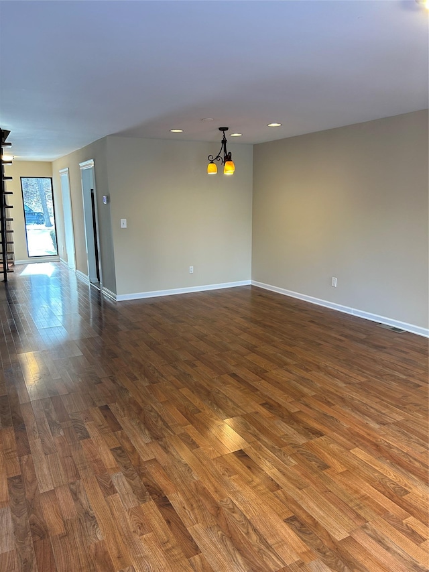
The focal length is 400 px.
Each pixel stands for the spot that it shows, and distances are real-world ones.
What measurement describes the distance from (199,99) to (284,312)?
3.03 meters

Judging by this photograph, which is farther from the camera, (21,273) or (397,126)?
(21,273)

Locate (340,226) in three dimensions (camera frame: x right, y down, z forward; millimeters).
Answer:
(1705, -805, 5344)

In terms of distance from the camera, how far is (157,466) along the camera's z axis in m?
2.34

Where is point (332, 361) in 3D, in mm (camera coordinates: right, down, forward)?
(1133, 730, 3814)

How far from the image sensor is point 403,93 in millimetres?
3502

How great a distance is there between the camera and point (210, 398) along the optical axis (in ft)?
10.3

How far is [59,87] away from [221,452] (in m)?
3.04

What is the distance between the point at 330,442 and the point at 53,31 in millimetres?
2926

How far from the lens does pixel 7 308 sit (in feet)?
19.1

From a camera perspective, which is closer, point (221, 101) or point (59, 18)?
point (59, 18)

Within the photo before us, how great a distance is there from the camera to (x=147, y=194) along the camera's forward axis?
608 cm

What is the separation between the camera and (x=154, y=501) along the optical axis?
206 cm

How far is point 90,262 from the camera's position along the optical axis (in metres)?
7.39

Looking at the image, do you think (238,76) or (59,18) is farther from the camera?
(238,76)

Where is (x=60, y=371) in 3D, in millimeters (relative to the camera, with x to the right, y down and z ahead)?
(-1419, 786, 3654)

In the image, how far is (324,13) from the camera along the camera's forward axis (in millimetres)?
1966

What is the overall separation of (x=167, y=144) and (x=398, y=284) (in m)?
3.87

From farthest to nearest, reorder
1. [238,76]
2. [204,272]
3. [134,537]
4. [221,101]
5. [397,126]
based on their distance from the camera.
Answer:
1. [204,272]
2. [397,126]
3. [221,101]
4. [238,76]
5. [134,537]

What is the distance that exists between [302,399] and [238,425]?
63 cm

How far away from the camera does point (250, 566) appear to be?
1.70 metres

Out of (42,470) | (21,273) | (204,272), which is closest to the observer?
(42,470)

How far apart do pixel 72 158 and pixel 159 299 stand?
371 cm
